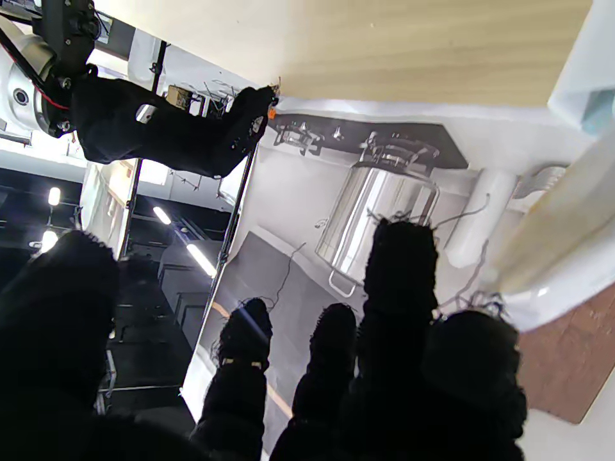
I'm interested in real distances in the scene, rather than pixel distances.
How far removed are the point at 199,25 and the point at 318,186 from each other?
434 mm

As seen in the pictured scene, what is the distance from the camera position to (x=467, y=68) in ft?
1.468

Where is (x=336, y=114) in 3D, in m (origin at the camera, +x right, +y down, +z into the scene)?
(0.070, -0.286, 0.884)

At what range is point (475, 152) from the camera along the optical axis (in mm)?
585

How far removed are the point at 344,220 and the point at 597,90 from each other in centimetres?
63.9

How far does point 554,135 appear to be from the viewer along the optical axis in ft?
1.686

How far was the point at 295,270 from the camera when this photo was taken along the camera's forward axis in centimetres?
91.4

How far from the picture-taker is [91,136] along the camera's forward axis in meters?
0.265

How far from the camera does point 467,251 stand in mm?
576

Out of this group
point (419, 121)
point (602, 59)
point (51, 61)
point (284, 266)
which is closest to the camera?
point (602, 59)

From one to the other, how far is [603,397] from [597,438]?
0.055 meters

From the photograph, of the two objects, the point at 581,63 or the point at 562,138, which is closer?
the point at 581,63

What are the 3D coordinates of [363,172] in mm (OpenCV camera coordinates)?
(121, -125, 773)

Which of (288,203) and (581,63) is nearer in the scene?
(581,63)

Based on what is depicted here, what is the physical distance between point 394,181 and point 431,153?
0.288 feet

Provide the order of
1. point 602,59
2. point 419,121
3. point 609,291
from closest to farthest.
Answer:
point 602,59, point 609,291, point 419,121

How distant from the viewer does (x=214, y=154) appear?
29.4 cm

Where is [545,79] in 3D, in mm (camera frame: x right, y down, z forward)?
(269, -171, 409)

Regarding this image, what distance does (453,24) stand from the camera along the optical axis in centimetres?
35.8

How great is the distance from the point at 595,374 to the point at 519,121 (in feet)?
1.206

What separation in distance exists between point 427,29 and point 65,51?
1.132 feet

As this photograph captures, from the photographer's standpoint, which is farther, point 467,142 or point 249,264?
point 249,264

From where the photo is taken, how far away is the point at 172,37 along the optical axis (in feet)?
2.517
